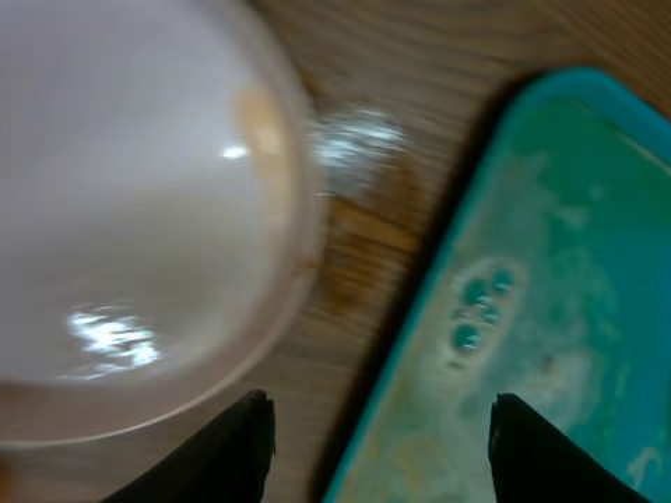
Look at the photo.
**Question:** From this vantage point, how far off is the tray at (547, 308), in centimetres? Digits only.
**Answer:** 24.9

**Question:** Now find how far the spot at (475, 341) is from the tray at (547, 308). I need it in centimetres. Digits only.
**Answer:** 4.8

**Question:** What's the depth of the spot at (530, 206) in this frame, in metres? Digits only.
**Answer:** 0.227

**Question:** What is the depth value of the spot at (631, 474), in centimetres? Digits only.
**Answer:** 31.2

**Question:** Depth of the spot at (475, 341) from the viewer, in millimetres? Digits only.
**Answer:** 241

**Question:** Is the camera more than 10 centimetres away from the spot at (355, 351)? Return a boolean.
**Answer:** True

